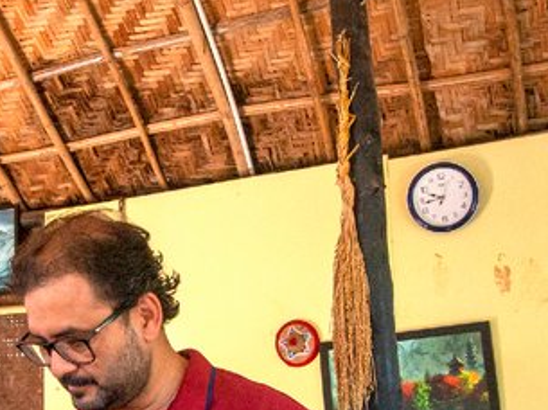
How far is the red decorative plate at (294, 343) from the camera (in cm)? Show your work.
Opposite edges: (297, 318), (297, 368)
Actual size: about 23.5 cm
Size in pixels = 368 - 318 = 50 px
Focal length: about 960 px
Distance from the camera = focal length * actual size / size in pixels = 960 * 23.5 / 50 = 451.2 cm
